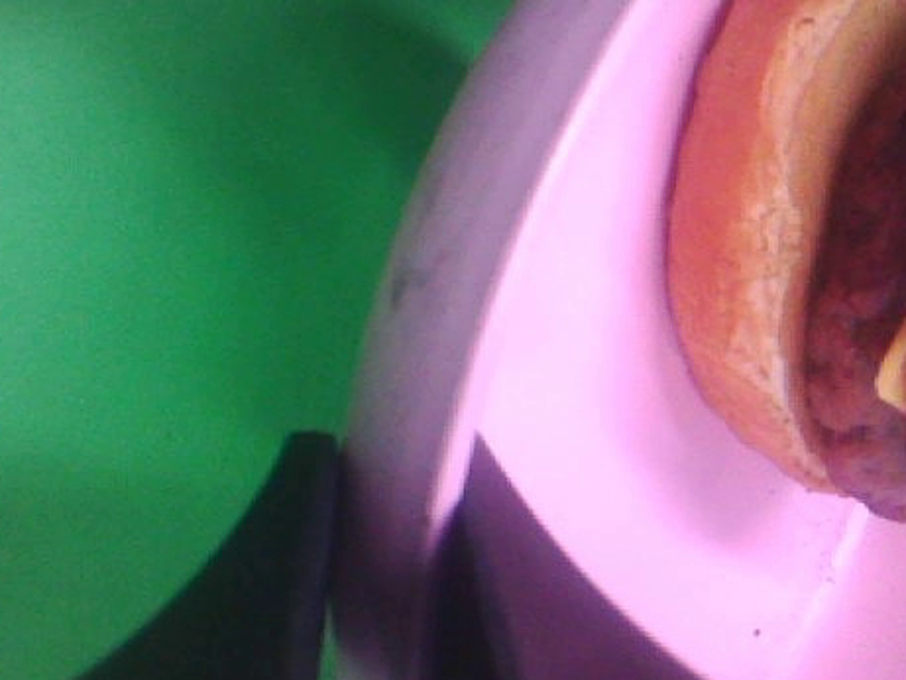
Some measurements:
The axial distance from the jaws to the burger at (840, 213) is 4 centimeters.
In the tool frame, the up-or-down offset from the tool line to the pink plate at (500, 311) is 4 centimeters up.
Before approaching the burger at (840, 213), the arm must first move 7 centimeters to the right and 2 centimeters up.
